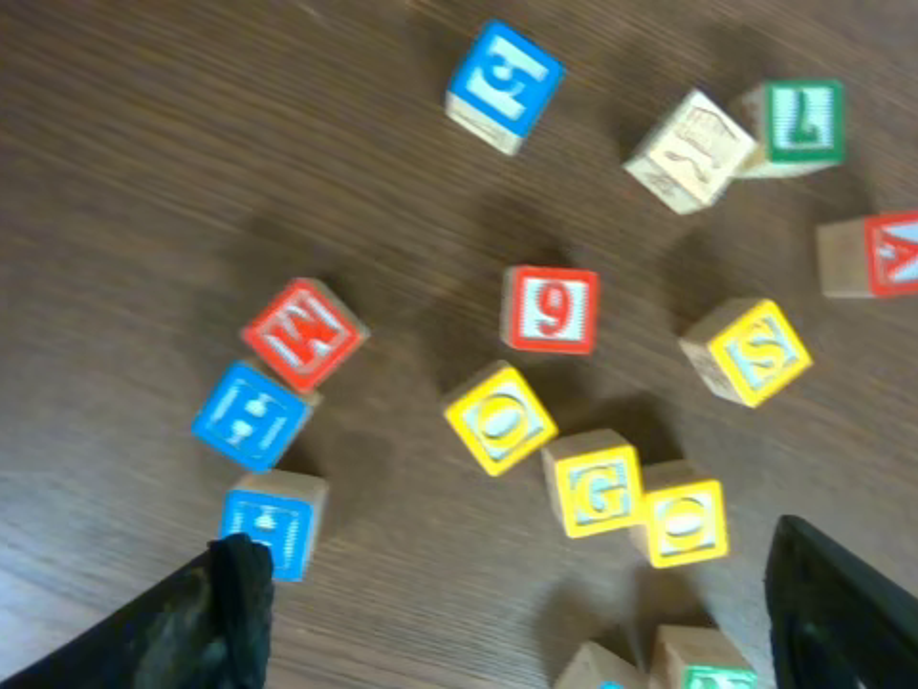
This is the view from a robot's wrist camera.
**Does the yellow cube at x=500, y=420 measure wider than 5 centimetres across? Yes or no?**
No

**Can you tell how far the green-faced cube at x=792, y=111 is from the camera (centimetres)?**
22.9 centimetres

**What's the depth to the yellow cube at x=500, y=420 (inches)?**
8.9 inches

